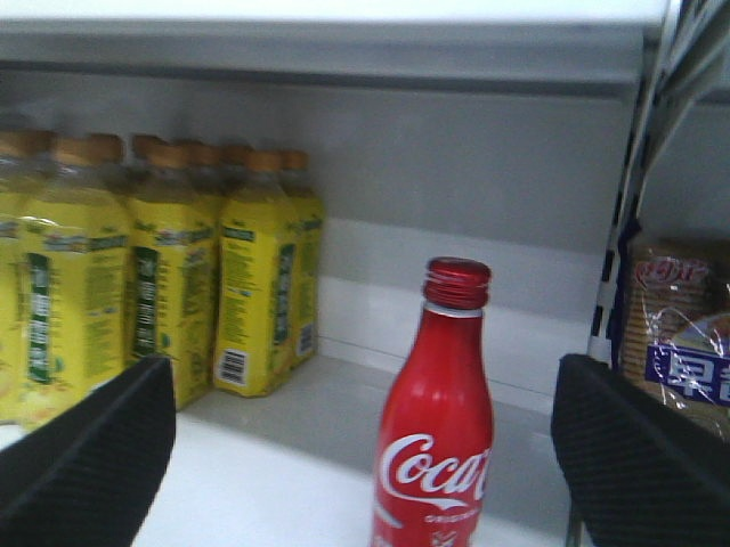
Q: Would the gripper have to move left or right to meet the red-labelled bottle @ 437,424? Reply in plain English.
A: Right.
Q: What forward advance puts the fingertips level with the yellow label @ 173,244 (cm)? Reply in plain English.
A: 31 cm ahead.
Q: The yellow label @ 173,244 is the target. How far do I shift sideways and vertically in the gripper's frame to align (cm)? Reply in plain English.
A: Move 14 cm left and 7 cm down.
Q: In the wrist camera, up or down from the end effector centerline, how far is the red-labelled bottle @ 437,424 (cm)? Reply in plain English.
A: Moving 8 cm down aligns it.
